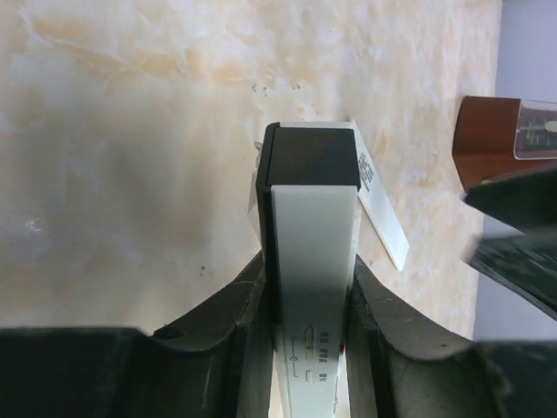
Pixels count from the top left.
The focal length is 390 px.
- camera range to the remote at pixel column 313, row 229 (millimetres): 89
- camera range to the spot at column 316, row 288 (millimetres): 102
- camera range to the spot at column 302, row 50 (millimetres): 210
- camera range to the spot at column 292, row 157 (millimetres): 91
- camera range to the spot at column 362, row 234 (millimetres): 279
- camera range to the spot at column 437, row 237 (millimetres): 424
